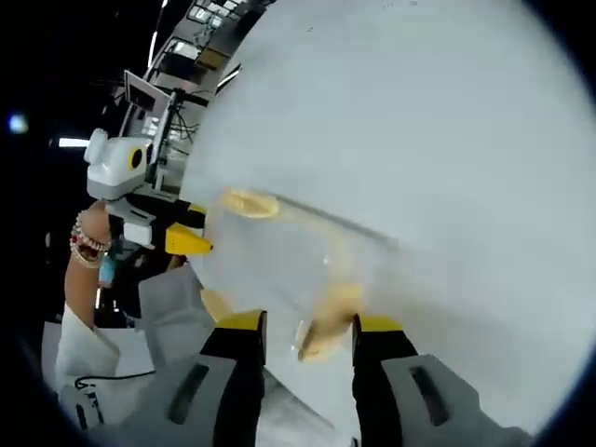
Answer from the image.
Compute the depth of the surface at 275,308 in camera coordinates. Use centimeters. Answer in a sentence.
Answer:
The surface at 275,308 appears at a camera distance of 23.2 centimeters.
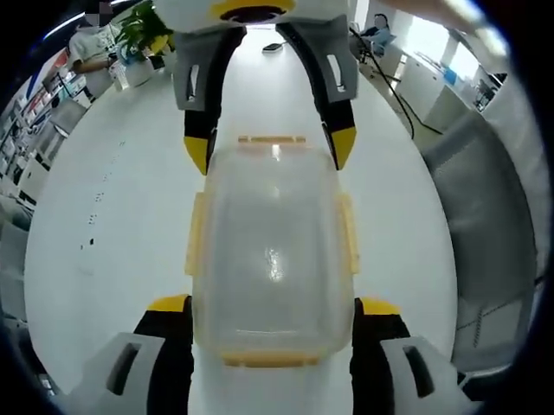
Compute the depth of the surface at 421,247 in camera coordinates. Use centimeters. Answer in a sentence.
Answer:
The surface at 421,247 appears at a camera distance of 19.1 centimeters.
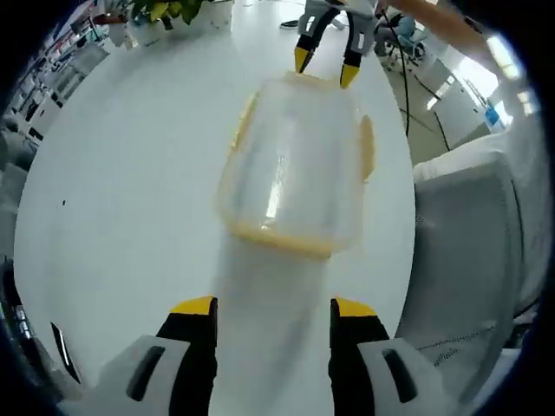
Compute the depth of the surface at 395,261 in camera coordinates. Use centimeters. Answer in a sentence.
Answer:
The surface at 395,261 appears at a camera distance of 19.4 centimeters.
